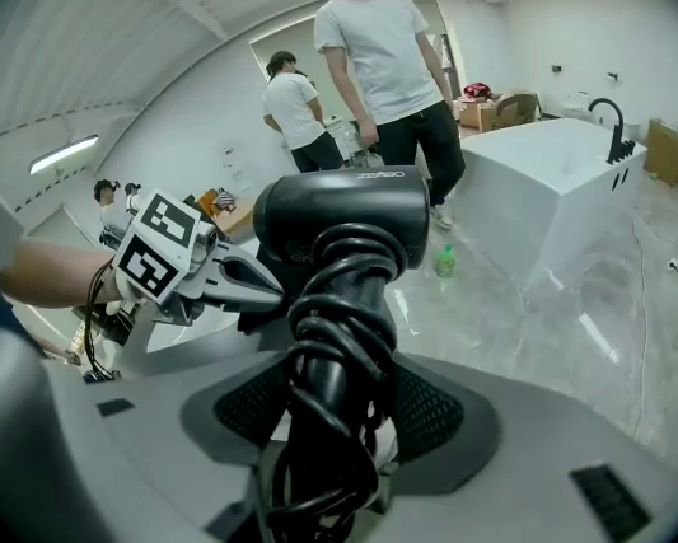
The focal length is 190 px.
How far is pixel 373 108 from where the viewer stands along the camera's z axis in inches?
28.20

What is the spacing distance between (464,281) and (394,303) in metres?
0.430

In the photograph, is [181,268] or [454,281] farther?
[454,281]

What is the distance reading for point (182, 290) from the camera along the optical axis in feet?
0.532

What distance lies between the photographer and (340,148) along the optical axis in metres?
2.695

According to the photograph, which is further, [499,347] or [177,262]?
[499,347]

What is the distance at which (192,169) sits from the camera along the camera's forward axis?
2.753 m

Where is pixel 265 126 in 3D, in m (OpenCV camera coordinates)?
(-1.250, -2.430, 2.612)

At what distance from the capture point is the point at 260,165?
3.025 m

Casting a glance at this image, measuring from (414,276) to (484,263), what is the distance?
1.473 ft

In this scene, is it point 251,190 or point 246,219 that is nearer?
point 246,219

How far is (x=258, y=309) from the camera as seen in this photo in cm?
23.4

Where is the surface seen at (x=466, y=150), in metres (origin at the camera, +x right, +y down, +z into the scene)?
(0.717, -0.668, 0.840)

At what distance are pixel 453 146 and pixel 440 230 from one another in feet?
2.236

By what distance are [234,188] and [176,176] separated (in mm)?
1226

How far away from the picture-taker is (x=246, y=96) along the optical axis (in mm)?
2216

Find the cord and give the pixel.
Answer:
(336, 319)

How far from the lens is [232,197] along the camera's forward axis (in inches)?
126.72
